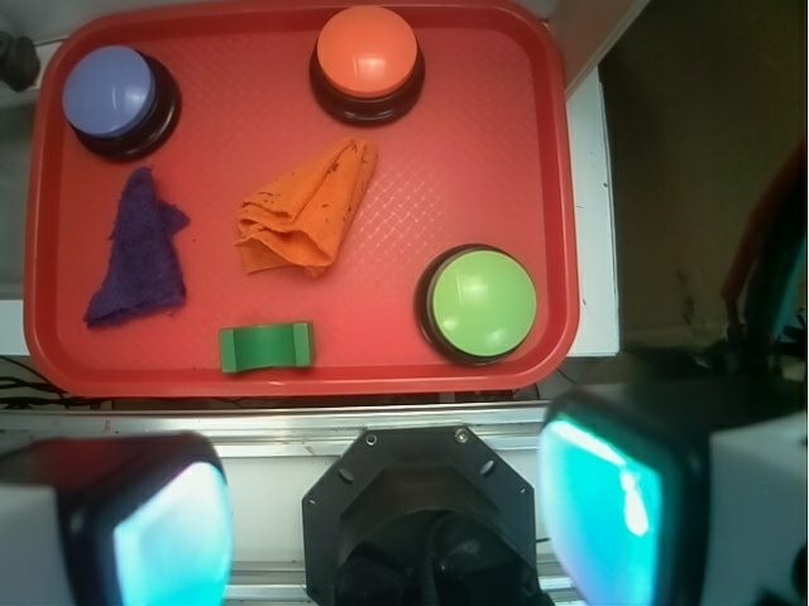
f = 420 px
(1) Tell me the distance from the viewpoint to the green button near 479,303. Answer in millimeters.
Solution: I'd say 273 millimeters.
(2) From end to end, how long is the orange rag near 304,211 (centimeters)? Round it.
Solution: Looks like 10 centimeters.
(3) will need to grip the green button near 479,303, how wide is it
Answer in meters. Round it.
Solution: 0.07 meters, roughly.
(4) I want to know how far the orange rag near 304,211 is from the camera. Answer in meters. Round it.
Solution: The orange rag near 304,211 sits about 0.26 meters away.
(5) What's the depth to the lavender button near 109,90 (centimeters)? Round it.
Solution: Its depth is about 29 centimeters.
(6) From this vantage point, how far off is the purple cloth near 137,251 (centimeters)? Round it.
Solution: Approximately 29 centimeters.
